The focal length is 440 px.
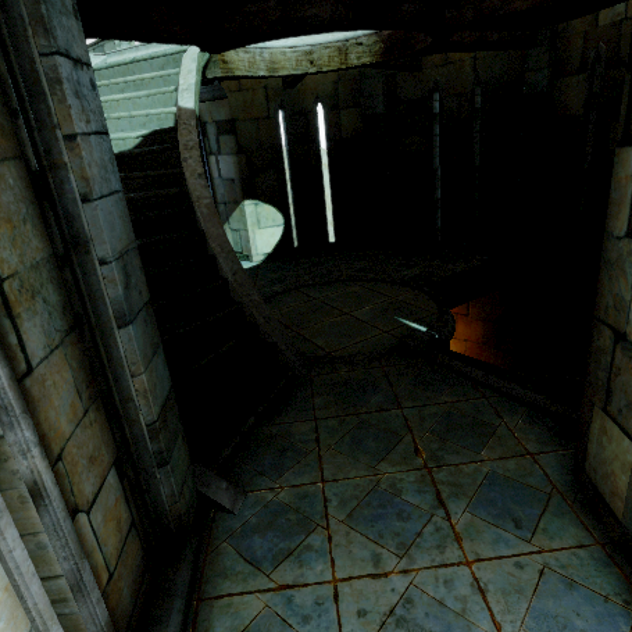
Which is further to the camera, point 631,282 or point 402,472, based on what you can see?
point 402,472

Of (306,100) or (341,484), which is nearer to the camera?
(341,484)

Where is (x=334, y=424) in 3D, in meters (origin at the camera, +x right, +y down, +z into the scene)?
(0.19, 1.14, 4.74)

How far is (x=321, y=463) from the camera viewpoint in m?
4.21

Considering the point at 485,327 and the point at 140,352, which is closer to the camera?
the point at 140,352

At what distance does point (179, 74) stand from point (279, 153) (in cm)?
423

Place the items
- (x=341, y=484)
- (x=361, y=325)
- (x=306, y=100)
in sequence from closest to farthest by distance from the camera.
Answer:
(x=341, y=484), (x=361, y=325), (x=306, y=100)

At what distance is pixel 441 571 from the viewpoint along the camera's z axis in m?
3.10

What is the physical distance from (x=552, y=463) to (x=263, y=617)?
2.68 metres

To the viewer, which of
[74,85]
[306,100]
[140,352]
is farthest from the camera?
[306,100]

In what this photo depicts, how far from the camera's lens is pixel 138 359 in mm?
2814

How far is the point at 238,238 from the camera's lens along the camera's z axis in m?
11.3

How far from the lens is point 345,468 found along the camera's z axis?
4107 mm

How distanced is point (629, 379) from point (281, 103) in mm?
9486

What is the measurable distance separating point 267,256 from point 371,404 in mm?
7079

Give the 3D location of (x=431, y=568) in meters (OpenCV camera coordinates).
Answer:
(0.80, 1.74, 3.12)

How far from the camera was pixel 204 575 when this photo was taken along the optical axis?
3252 millimetres

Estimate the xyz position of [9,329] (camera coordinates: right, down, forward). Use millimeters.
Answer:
(-1312, 56, 1899)

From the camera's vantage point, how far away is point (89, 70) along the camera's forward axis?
254 cm

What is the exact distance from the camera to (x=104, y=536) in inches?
99.5

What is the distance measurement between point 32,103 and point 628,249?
3.43m

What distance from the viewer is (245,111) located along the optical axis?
32.9ft

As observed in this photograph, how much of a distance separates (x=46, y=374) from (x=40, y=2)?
1.78 metres
